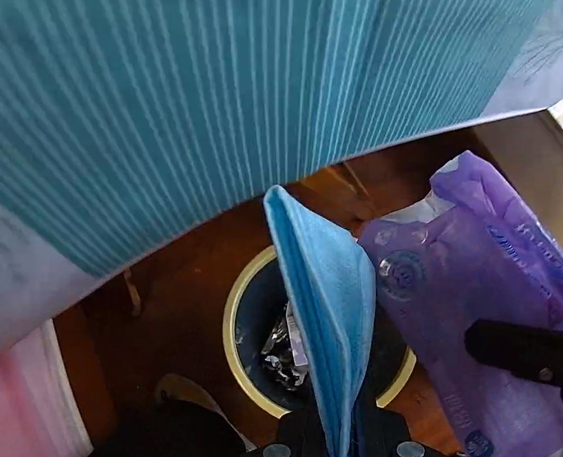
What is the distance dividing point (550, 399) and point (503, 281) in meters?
0.051

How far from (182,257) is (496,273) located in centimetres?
67.3

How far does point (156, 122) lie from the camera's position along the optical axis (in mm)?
142

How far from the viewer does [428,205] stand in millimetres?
155

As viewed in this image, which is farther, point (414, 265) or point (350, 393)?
point (414, 265)

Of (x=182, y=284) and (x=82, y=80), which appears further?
(x=182, y=284)

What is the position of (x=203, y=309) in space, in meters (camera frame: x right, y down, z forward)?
(-0.157, 0.156, 0.673)

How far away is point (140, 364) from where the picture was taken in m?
0.633

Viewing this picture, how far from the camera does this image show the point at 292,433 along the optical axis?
0.082 metres

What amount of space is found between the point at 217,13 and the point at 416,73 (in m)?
0.126

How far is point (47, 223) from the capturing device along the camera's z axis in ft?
0.483

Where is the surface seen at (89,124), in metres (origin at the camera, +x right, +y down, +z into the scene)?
(-0.078, -0.045, 0.123)

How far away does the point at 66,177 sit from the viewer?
0.444 feet

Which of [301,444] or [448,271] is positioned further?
[448,271]

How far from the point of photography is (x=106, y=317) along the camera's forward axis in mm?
671

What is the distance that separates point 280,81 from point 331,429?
0.143 meters

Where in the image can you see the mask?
(329, 307)

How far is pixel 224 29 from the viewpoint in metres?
0.118

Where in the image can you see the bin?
[240, 307]
